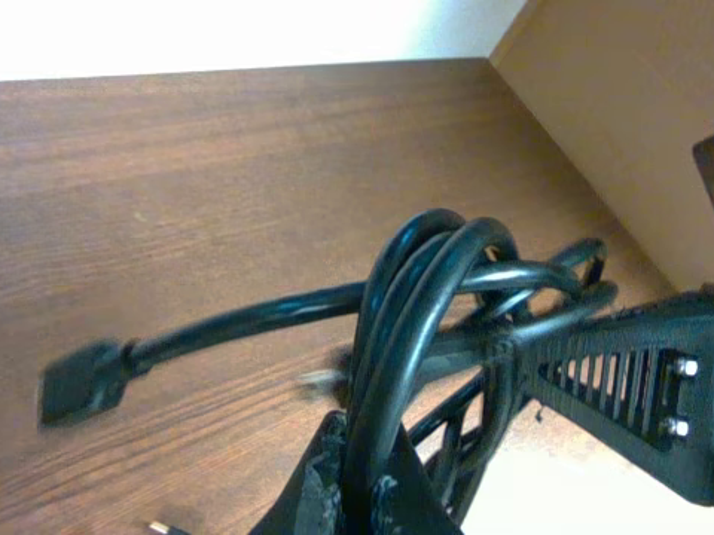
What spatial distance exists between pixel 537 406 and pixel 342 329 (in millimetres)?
244

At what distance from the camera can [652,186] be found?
29.89 inches

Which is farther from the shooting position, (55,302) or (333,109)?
(333,109)

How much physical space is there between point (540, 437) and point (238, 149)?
474 mm

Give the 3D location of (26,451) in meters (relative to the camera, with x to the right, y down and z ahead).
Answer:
(-0.238, 0.132, 0.351)

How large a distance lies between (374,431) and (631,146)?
33.85 inches

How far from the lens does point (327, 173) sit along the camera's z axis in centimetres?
60.7

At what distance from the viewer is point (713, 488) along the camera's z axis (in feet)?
0.491

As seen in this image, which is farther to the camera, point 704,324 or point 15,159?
point 15,159

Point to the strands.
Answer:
[406, 321]

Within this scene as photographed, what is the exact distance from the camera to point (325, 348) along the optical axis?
0.480 meters

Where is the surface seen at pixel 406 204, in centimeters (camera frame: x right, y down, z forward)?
(6.6, -8.3, 63.2)

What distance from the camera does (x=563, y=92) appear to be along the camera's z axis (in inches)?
33.04

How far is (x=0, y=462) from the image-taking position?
13.48 inches

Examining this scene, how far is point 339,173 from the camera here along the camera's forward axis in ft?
2.018

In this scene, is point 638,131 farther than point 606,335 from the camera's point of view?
Yes

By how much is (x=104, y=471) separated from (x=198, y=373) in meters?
0.099

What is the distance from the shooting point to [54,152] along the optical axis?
0.483m
